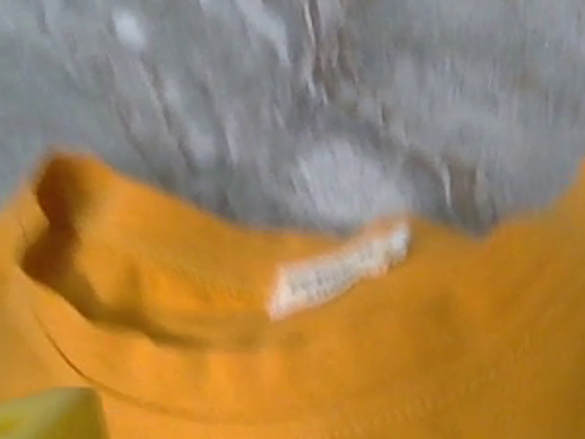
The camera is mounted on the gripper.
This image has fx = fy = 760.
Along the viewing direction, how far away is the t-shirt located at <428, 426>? 17.5 centimetres
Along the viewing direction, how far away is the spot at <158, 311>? 22.6 centimetres
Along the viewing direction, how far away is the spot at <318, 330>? 19.6 centimetres
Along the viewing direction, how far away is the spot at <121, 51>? 35.4 centimetres
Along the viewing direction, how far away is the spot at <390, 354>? 18.4 centimetres
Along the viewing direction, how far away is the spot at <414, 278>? 18.9 centimetres
